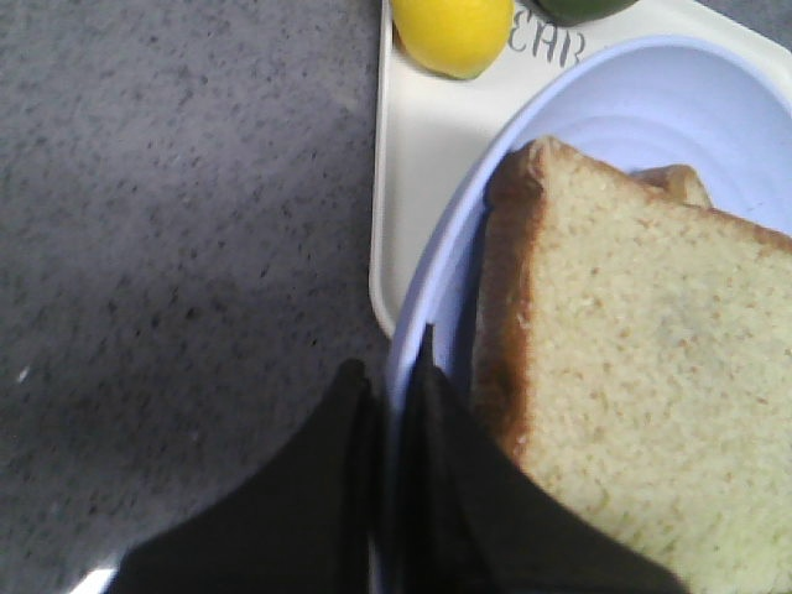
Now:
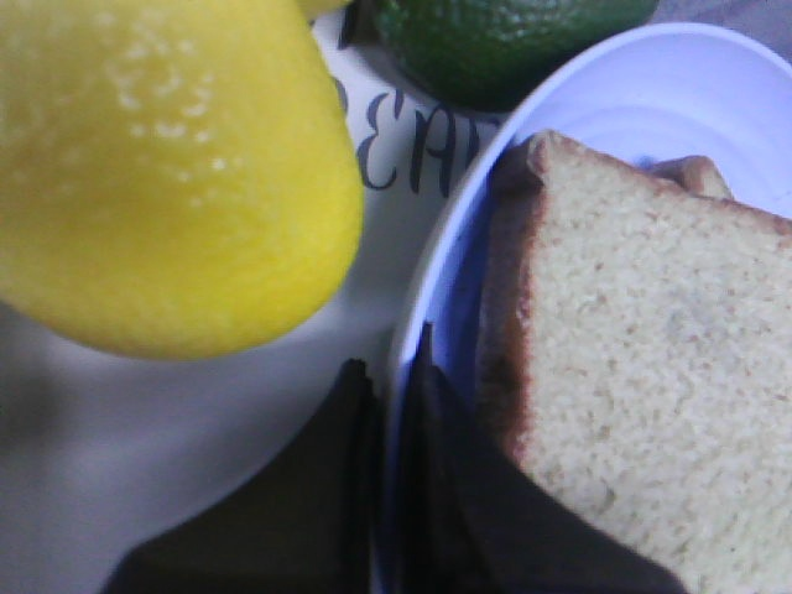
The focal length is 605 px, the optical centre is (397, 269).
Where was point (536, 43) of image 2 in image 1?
out of view
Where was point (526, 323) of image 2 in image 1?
moved
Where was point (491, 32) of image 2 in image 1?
out of view
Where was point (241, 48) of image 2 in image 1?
out of view
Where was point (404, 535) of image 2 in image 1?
on the gripper
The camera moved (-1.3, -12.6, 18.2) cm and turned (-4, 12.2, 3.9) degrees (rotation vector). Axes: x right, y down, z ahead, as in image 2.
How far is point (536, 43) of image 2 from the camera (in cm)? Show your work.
Match in image 1: out of view, so can't triangulate
Estimated depth ≈ 15.3 cm
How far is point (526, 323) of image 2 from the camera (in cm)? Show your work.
Match in image 1: it moved, so can't triangulate
Estimated depth ≈ 12.3 cm
